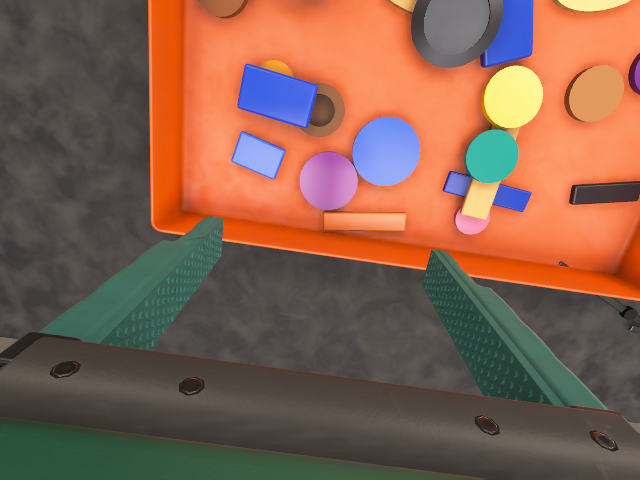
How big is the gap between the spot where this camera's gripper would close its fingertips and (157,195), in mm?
307

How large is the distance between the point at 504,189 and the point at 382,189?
0.546ft

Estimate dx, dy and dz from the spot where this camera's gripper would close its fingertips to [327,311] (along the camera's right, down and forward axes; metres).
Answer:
(0.009, 0.108, 0.360)

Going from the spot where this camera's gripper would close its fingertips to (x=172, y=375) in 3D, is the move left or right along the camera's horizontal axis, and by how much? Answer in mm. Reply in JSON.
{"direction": "left", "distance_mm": 32}

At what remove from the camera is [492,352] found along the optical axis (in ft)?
0.415

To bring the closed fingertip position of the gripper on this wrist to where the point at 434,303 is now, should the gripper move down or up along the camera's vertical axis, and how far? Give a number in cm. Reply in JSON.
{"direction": "down", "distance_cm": 2.7}

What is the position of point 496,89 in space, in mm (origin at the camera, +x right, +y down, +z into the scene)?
(220, -188, 440)

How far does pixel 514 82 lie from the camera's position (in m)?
0.439

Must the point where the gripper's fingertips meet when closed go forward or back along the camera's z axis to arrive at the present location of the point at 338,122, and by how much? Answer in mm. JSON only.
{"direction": "forward", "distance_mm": 251}

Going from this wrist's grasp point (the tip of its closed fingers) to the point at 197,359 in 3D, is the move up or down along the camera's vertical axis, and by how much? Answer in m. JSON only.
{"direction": "down", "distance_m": 0.018}

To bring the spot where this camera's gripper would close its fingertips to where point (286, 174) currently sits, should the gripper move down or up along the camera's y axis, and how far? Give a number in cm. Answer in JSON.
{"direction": "up", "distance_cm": 9.9}

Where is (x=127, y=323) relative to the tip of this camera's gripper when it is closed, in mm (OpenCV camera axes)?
(-61, 17, -103)

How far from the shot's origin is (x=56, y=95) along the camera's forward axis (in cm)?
47.1

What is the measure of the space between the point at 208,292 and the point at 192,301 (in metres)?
0.032

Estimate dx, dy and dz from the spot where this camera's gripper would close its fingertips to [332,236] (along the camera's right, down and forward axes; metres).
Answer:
(0.015, -0.012, 0.297)

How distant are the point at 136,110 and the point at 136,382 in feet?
1.649

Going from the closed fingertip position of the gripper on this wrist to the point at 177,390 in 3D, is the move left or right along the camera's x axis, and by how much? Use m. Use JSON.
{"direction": "left", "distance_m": 0.030}

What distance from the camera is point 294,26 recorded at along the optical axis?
0.435 metres

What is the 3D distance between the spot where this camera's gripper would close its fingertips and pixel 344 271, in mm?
341

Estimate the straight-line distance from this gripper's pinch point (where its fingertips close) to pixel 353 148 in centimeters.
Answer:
29.4
